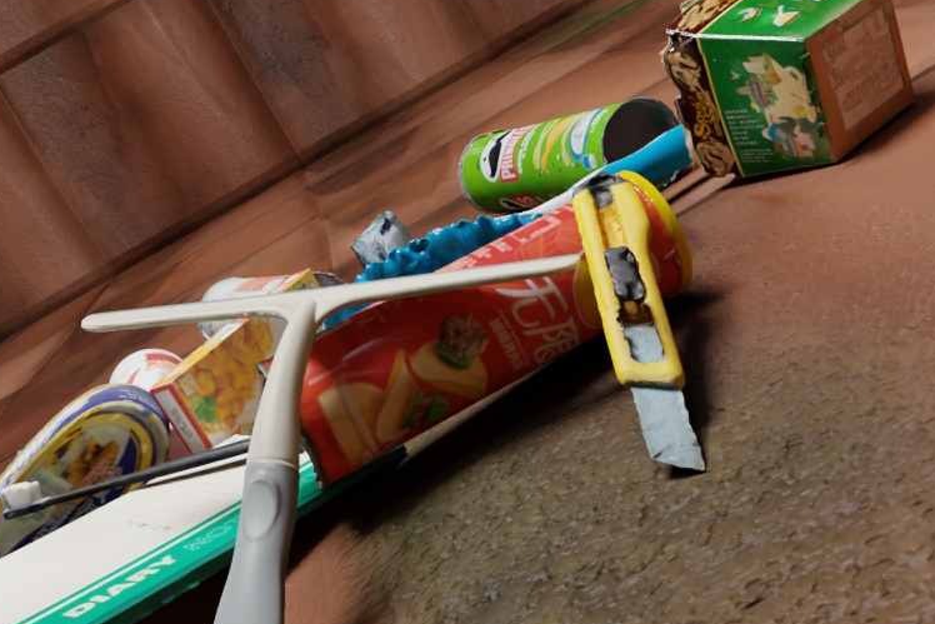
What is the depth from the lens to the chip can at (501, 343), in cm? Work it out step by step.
Edge pixels: (303, 378), (683, 378)
Real span parallel to the image plane ≈ 18.9 cm
Span in the image = 683 - 303 = 380 px
Focal length ≈ 1150 px
Depth = focal length × real span / span in the image = 1150 × 18.9 / 380 = 57.2 cm
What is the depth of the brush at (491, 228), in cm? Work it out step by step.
Edge pixels: (326, 320), (690, 163)
Real span parallel to the image plane ≈ 25.0 cm
Span in the image = √((690 - 326)² + (320 - 163)²) = 396 px
Depth = focal length × real span / span in the image = 1150 × 25.0 / 396 = 72.6 cm
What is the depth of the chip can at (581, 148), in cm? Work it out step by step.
Edge pixels: (457, 173), (678, 122)
Real span parallel to the image plane ≈ 17.8 cm
Span in the image = √((678 - 457)² + (173 - 122)²) = 227 px
Depth = focal length × real span / span in the image = 1150 × 17.8 / 227 = 90.2 cm
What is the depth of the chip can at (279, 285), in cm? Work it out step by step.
Edge pixels: (202, 295), (343, 282)
Real span parallel to the image plane ≈ 11.4 cm
Span in the image = √((343 - 202)² + (295 - 282)²) = 142 px
Depth = focal length × real span / span in the image = 1150 × 11.4 / 142 = 92.3 cm
